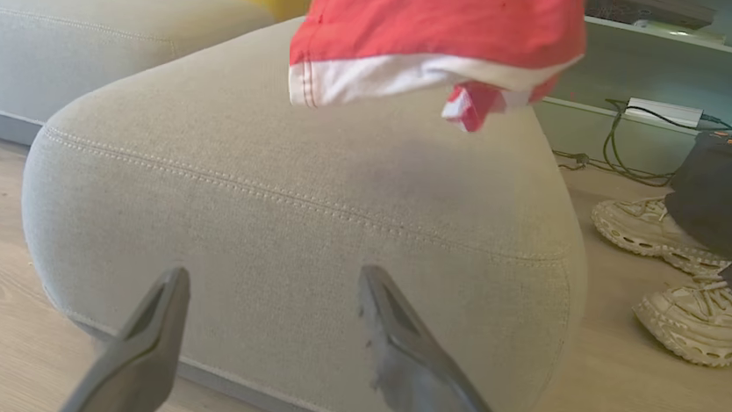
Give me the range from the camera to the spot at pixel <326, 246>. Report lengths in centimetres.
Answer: The spot at pixel <326, 246> sits about 35.5 cm away.
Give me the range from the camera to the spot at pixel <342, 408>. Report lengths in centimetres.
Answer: The spot at pixel <342, 408> sits about 42.4 cm away.
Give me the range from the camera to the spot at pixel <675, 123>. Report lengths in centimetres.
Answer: The spot at pixel <675, 123> sits about 158.1 cm away.
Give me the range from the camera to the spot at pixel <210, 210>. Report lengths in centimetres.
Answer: The spot at pixel <210, 210> sits about 36.0 cm away.
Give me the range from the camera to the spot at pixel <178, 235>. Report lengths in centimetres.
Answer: The spot at pixel <178, 235> sits about 36.9 cm away.
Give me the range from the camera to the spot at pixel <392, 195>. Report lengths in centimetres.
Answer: The spot at pixel <392, 195> sits about 36.4 cm away.
